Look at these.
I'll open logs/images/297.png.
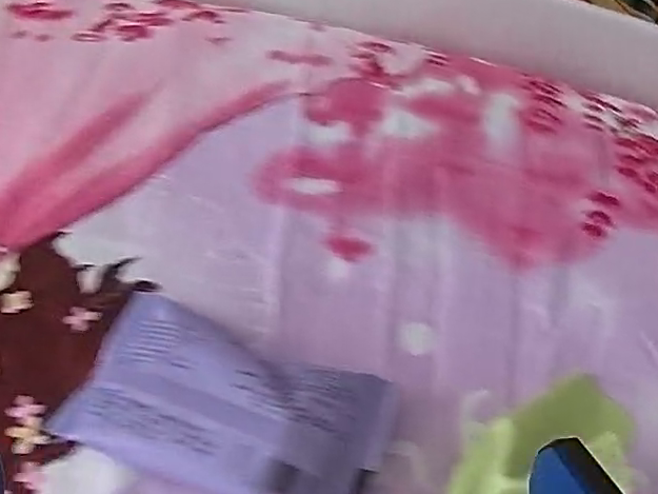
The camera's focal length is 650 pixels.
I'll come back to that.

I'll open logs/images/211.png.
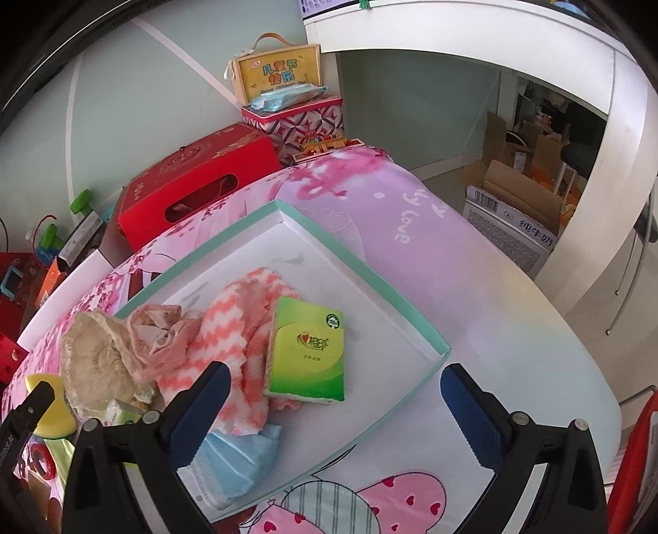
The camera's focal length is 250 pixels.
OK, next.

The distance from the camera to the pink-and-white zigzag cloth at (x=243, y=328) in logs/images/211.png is 15.0 centimeters.
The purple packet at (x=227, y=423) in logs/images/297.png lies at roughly 19.4 centimeters from the camera.
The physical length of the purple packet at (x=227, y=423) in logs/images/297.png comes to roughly 10.0 centimeters.
